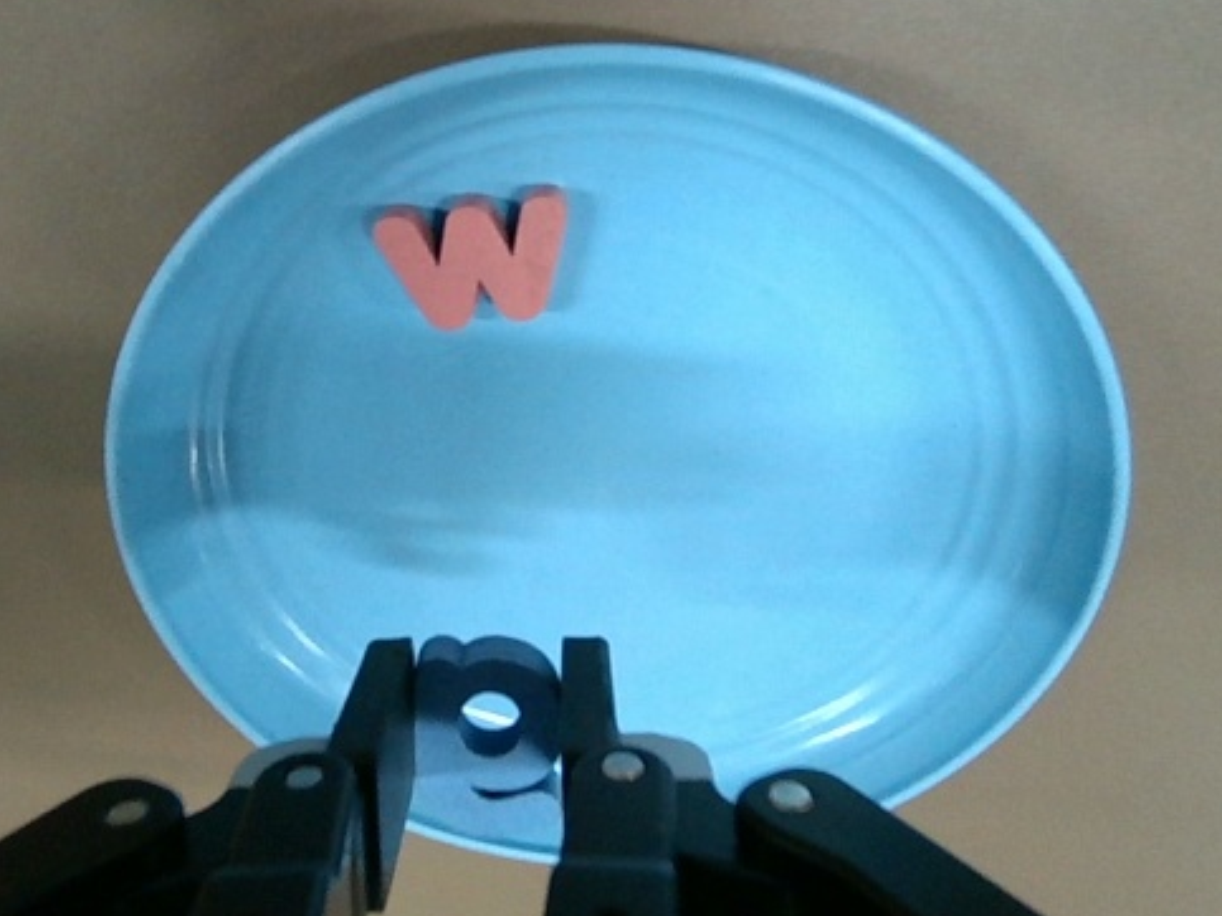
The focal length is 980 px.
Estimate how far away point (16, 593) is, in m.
0.242
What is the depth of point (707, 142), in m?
0.175
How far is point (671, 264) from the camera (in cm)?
18.8
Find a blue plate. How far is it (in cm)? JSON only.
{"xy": [795, 451], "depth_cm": 20.6}
